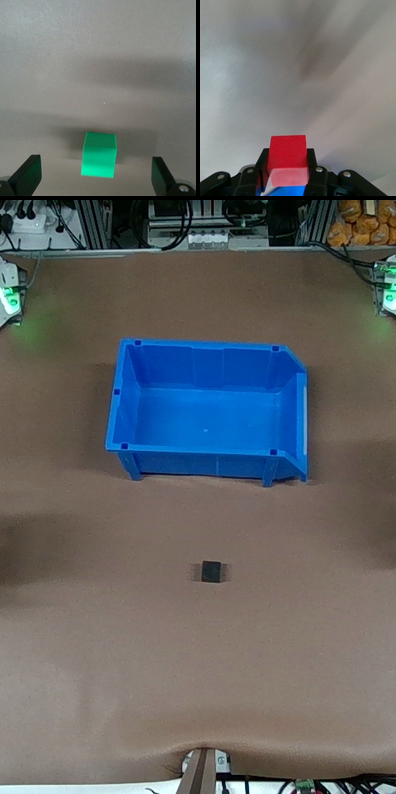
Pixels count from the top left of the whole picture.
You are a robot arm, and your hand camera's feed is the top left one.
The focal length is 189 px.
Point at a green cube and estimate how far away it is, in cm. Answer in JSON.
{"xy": [98, 155], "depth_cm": 17.7}
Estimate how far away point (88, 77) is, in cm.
19.4
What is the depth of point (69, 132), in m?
0.21
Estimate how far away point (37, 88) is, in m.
0.20
